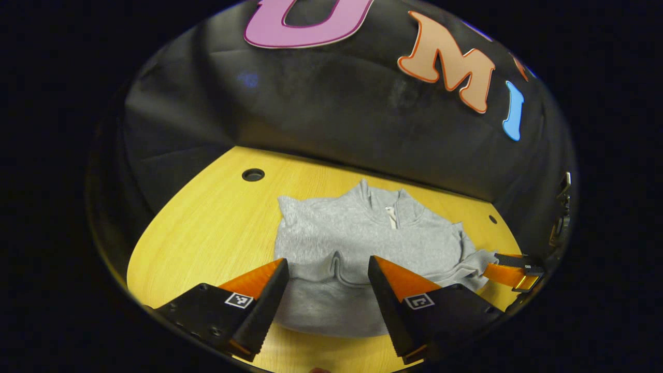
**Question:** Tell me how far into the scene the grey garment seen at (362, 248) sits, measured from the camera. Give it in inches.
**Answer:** The depth is 8.7in.

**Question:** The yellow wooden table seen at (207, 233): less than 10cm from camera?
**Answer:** No

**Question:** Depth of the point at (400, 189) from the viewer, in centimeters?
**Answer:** About 36.7cm.

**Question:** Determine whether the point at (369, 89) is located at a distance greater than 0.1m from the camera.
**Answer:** Yes

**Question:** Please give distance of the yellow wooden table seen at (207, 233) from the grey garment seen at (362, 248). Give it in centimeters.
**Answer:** Roughly 23.4cm in a straight line.

